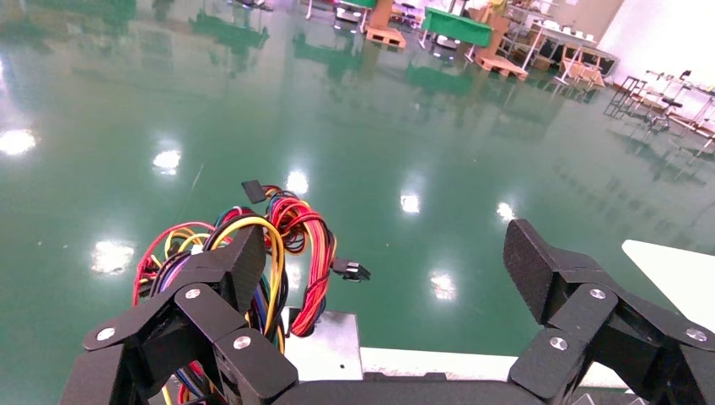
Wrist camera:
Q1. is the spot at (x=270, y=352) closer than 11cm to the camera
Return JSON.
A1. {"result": true}

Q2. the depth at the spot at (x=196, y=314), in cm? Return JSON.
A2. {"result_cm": 9}

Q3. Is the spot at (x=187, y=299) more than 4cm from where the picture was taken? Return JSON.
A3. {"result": true}

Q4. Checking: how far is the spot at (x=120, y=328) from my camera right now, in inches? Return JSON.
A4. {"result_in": 3}

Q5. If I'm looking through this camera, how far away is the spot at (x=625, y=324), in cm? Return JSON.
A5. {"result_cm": 9}

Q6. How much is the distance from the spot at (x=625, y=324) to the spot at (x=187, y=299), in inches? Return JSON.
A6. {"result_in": 4}

